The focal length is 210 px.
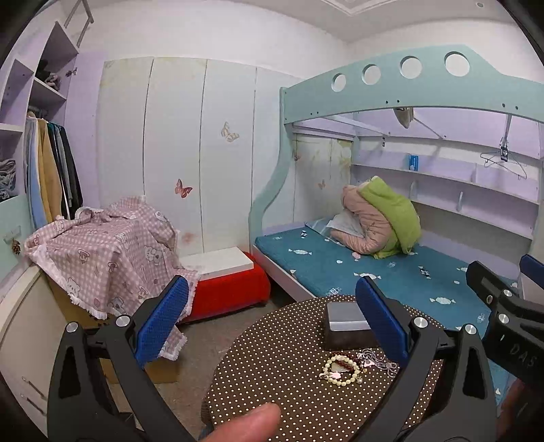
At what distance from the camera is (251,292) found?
1.37m

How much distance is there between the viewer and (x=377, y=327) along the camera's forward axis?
0.08 metres

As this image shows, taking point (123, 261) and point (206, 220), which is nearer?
point (123, 261)

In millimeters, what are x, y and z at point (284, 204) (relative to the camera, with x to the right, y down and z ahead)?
(100, -124, 1743)

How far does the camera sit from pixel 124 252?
584 millimetres

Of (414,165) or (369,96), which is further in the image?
(414,165)

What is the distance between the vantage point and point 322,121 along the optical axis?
65.79 inches

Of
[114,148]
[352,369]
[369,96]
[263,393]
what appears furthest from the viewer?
[114,148]

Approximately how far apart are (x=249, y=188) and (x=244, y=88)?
0.78 meters

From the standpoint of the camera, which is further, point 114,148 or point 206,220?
point 206,220

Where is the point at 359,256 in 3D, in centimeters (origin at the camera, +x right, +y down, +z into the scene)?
(62.1, 26.3, 137.6)

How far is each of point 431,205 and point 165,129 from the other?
6.621ft

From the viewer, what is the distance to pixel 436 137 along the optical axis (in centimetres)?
120.2

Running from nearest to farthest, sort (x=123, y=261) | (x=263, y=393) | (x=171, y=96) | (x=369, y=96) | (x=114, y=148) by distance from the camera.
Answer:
(x=263, y=393) < (x=123, y=261) < (x=369, y=96) < (x=114, y=148) < (x=171, y=96)

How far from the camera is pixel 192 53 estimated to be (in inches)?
41.68

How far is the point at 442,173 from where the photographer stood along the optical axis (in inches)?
48.13

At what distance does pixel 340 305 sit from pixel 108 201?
141.8 cm

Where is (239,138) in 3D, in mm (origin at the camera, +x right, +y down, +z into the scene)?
(-237, -579, 1422)

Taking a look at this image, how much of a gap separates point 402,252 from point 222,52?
6.708 feet

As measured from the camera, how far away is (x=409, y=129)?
1.40m

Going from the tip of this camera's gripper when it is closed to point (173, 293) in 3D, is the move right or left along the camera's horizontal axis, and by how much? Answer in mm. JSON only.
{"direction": "left", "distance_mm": 50}

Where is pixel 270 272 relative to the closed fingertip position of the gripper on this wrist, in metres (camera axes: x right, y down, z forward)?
(-0.013, 0.341, 1.308)

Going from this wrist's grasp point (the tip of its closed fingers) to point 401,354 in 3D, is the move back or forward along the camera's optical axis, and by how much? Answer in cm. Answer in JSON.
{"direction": "back", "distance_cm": 7.5}

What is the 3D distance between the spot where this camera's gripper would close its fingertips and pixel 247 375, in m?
0.32

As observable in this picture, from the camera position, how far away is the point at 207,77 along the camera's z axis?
1.17 meters

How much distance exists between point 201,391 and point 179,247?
99.0cm

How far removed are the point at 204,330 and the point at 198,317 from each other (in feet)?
0.34
